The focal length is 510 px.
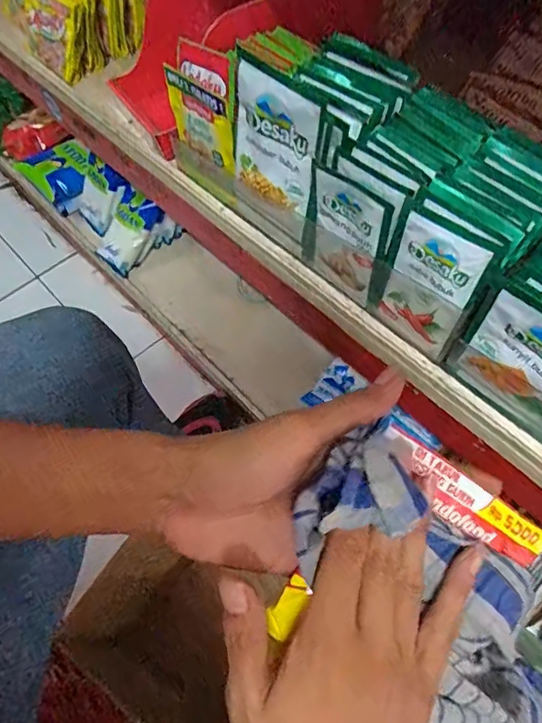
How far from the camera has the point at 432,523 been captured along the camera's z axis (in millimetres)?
268

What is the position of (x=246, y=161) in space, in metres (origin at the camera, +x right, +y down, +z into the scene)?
(-0.018, -0.151, 0.388)

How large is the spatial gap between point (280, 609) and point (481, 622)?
0.107 metres

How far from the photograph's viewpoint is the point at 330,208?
0.349m

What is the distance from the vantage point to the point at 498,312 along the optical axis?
296mm

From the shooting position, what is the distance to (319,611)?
24.1 centimetres

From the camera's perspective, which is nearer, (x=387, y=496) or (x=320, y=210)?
(x=387, y=496)

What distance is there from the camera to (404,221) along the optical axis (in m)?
0.317

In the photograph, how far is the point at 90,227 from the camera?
105.7 cm

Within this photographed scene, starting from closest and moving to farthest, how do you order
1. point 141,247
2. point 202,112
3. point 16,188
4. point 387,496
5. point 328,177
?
1. point 387,496
2. point 328,177
3. point 202,112
4. point 141,247
5. point 16,188

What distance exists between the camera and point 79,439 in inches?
10.69

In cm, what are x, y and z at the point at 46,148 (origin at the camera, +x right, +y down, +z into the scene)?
(-44.9, -42.5, 102.7)

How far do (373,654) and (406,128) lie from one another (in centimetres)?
31.7

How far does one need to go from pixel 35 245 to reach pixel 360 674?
109.0cm

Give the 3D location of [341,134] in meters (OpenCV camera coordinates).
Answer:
(0.047, -0.152, 0.345)

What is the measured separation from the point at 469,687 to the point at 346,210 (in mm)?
289

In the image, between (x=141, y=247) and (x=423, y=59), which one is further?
(x=141, y=247)

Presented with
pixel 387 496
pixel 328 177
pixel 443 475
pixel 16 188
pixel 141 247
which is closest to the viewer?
pixel 387 496

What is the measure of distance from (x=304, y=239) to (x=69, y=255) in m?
0.834

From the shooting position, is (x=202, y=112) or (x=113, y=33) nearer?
(x=202, y=112)

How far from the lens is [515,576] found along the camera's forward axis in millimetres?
284

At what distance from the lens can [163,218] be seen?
93.5cm

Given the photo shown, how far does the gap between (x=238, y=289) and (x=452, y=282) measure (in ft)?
2.066
